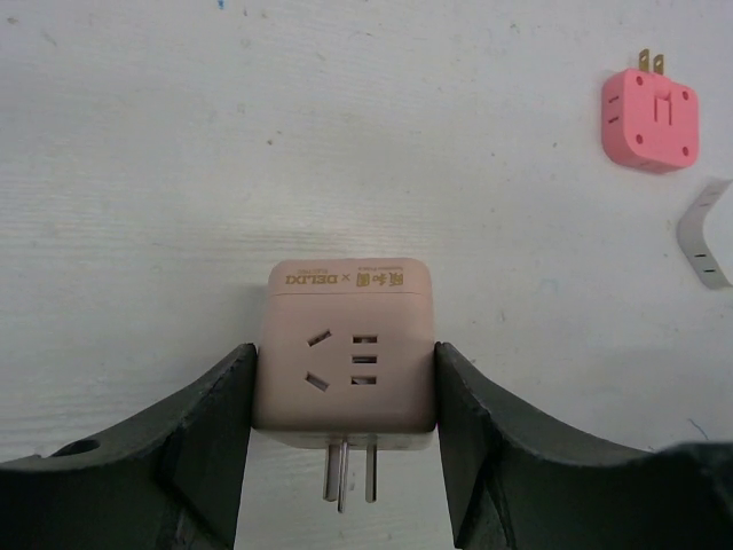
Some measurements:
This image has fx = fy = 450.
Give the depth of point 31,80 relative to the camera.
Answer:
Around 16.6 cm.
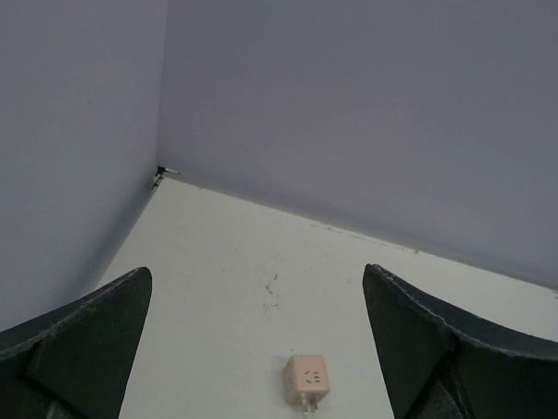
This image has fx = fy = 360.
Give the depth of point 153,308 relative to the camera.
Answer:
Around 61.5 cm.
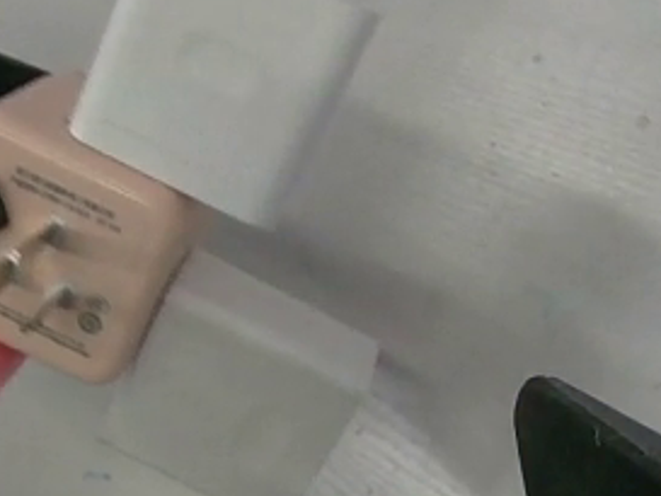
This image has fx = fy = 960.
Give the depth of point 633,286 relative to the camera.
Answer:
Around 28.9 cm.
